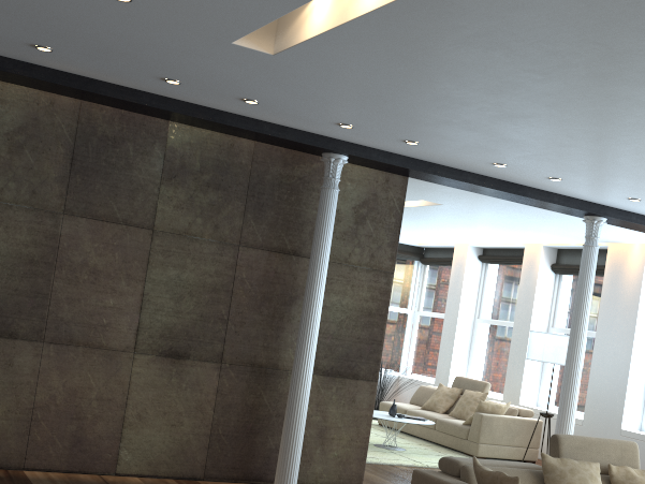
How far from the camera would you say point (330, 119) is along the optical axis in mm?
7254

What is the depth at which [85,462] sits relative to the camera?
7.47 metres

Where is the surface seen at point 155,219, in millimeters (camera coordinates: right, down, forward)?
(-1353, -179, 7740)

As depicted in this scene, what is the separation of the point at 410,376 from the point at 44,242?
10.5 meters

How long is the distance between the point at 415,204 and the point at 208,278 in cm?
427

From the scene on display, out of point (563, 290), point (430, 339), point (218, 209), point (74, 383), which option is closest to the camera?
point (74, 383)

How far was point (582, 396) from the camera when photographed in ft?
42.5

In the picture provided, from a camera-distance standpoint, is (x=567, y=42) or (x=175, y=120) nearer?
(x=567, y=42)

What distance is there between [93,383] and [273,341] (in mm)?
1566

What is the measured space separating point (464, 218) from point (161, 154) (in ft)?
17.2

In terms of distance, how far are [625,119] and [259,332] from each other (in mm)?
3626

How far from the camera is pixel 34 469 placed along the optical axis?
7304 mm

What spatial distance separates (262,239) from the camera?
8.15m

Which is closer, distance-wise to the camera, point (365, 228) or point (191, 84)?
point (191, 84)

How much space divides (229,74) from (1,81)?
197 cm

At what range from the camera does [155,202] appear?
774 centimetres

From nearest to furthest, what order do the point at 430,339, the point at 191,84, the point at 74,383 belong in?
1. the point at 191,84
2. the point at 74,383
3. the point at 430,339

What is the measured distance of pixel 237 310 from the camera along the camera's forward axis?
8049 millimetres

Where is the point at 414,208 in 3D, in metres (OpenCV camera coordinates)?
(1.14, -0.41, 11.78)

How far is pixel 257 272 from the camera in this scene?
8.12 meters

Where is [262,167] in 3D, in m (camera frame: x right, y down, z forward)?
(-0.51, -0.63, 8.16)

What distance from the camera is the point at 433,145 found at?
25.0 ft

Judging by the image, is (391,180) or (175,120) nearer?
(175,120)
